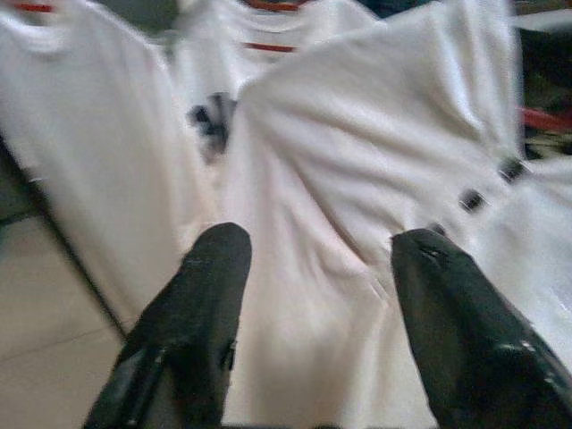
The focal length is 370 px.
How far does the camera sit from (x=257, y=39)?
21.22 inches

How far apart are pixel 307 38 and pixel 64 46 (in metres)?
0.300

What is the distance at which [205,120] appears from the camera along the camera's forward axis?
2.117 ft

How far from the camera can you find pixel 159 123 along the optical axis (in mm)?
402

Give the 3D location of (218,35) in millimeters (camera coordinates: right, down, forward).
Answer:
(-105, -271, 548)

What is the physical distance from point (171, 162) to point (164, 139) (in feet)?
0.086

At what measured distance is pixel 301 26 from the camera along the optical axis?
501mm

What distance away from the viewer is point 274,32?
20.63 inches

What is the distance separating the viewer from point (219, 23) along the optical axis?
0.540 metres

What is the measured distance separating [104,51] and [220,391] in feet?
1.389

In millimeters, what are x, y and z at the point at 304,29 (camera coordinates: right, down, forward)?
(22, -255, 501)

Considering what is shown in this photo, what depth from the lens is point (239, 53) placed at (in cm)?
55.9

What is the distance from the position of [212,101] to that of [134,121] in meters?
0.201

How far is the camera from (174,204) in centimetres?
45.1

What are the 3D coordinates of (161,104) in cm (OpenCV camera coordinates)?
(-13.5, -11.7, 38.6)

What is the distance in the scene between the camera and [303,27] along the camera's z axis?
500 millimetres
